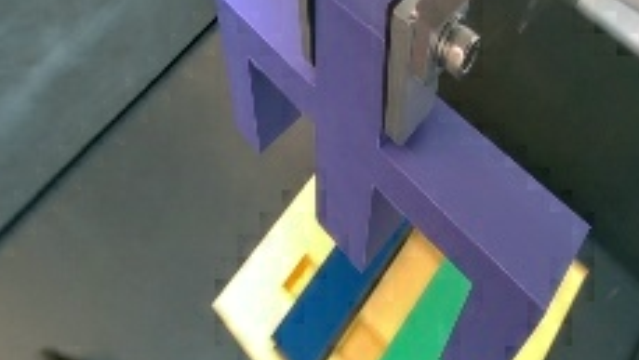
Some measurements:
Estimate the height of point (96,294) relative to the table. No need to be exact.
It's 0 centimetres up.
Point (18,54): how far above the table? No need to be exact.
Its height is 7 centimetres.
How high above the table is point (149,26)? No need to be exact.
Its height is 3 centimetres.
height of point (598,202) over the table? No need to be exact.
It's 4 centimetres up.
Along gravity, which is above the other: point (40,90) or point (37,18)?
It's point (37,18).
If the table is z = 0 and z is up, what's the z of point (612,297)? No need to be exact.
Its height is 0 centimetres.
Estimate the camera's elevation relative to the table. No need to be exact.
It's 43 centimetres up.
